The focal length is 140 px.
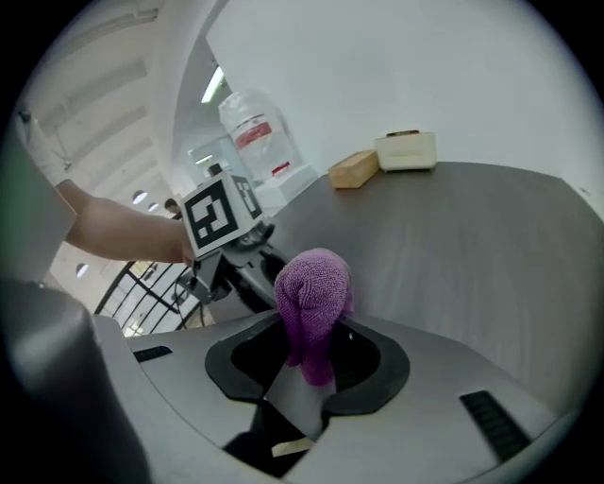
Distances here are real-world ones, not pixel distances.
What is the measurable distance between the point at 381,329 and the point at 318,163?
81.8 centimetres

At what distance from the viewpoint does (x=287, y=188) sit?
64.4 centimetres

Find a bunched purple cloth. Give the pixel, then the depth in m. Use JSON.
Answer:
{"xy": [311, 293], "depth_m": 0.080}

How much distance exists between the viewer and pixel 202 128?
9.050 ft

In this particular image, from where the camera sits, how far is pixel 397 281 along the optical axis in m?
0.179

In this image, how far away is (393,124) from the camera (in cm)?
41.4

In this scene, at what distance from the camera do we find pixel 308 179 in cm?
73.5

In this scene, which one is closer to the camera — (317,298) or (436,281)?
(317,298)

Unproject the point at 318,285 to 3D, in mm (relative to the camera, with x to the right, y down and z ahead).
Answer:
(7, 26, 80)

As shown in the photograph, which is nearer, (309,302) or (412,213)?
(309,302)

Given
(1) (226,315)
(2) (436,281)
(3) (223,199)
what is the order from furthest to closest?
(1) (226,315)
(2) (436,281)
(3) (223,199)

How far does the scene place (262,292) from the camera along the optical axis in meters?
0.137

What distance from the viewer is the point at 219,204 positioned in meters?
0.116

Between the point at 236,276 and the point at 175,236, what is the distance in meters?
0.094

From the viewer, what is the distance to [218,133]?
3.073 metres

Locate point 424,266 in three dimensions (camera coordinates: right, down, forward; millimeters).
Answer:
(174, 39, 175)

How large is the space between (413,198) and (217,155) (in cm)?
467.8

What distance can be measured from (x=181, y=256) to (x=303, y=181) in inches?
26.09
